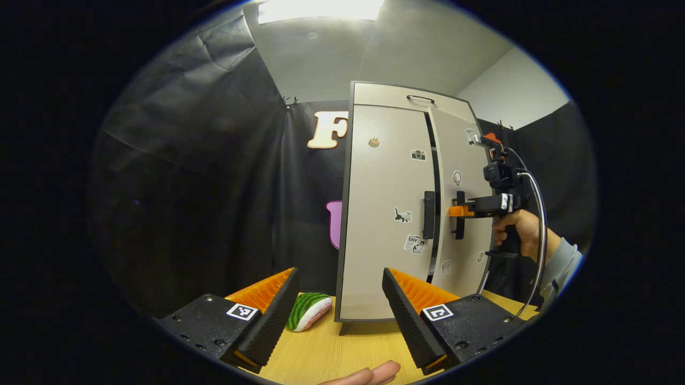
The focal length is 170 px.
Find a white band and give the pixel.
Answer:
(503,201)

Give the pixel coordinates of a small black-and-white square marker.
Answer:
(241,312)

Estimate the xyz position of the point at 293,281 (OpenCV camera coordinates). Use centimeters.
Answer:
(-4.2, 8.3, 12.5)

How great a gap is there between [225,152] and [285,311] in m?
0.591

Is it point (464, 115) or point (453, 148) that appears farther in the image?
point (464, 115)

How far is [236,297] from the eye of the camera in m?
0.077

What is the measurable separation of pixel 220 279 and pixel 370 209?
0.593 m

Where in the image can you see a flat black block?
(205,323)

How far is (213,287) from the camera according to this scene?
1.220 ft

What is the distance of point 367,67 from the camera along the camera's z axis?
1.544m

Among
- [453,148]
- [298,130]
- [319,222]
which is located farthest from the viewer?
[298,130]

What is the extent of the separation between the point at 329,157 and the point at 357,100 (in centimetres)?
46.9

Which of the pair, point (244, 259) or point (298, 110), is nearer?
point (244, 259)

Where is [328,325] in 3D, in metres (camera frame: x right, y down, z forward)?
(-0.055, 0.555, 0.467)

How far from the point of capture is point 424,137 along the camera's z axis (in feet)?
1.565

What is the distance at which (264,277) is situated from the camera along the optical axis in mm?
774

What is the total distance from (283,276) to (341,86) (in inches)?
99.79

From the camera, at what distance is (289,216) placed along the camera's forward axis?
0.899 meters

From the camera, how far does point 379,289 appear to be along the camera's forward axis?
40.9 cm

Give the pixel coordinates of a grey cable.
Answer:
[541,214]

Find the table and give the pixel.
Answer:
(316, 353)

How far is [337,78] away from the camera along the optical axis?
5.725 feet
